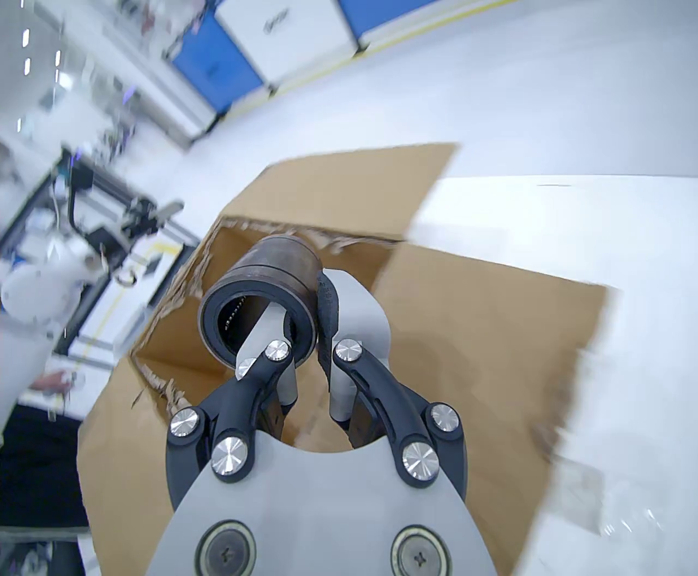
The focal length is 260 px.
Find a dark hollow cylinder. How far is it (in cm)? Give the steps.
Position in the image: (280, 269)
Edges: (204, 297), (316, 306)
Size in the image = √((316 - 204)² + (306 - 297)²) = 112 px
True size ≈ 4.6 cm
Distance from the camera = focal length × true size / size in the image = 260 × 4.6 / 112 = 10.7 cm
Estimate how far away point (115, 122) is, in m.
3.892
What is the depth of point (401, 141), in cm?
157.6
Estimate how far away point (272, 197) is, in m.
0.334
